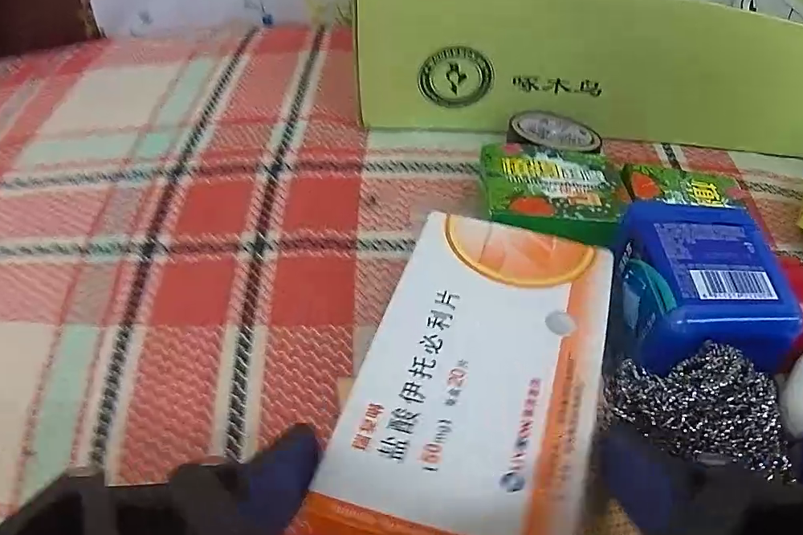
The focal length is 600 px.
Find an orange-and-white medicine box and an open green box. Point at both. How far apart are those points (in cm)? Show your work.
Orange-and-white medicine box: at (469, 379), depth ≈ 16.0 cm
Open green box: at (597, 66), depth ≈ 27.0 cm
Difference across the image ≈ 14.7 cm
Depth difference = 27.0 - 16.0 = 11.0 cm
Distance = sqrt(difference across the image^2 + depth difference^2) = sqrt(14.7^2 + 11.0^2) = 18.4 cm
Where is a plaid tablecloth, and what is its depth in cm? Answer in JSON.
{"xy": [107, 259], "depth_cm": 22.6}
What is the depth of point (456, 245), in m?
0.19
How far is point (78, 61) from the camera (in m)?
0.34
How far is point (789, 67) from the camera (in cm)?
26.8
